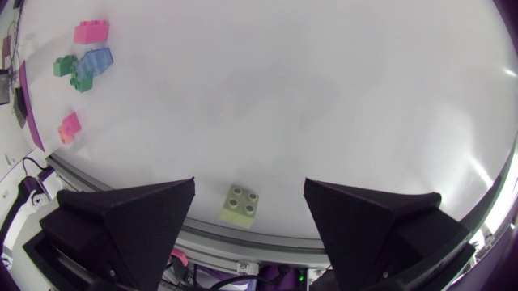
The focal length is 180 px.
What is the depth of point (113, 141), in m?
0.19
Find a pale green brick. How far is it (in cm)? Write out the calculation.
Location: (241, 204)
Edges: (225, 200), (255, 211)
Size in the image = sqrt((255 - 225)^2 + (211 - 200)^2) = 32 px
Actual size ≈ 2.9 cm
Depth = focal length * actual size / size in the image = 180 * 2.9 / 32 = 16.3 cm
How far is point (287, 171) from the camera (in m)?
0.16
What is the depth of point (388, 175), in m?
0.15
